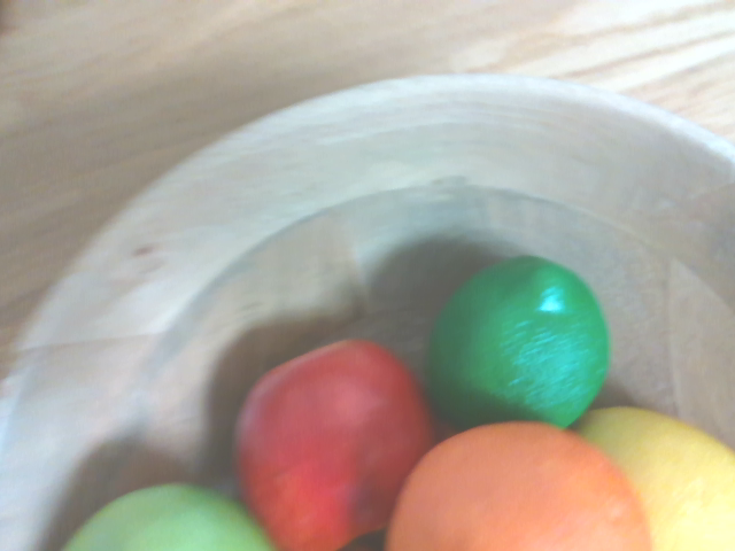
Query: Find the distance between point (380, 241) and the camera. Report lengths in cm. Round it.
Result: Looks like 31 cm.
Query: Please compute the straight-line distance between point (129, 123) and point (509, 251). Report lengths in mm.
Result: Best guess: 186 mm.
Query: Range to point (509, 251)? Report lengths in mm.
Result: 306 mm, roughly.
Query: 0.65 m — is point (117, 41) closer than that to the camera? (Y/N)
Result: Y
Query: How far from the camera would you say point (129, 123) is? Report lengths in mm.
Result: Roughly 330 mm from the viewpoint.
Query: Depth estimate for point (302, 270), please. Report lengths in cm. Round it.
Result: Depth: 31 cm.
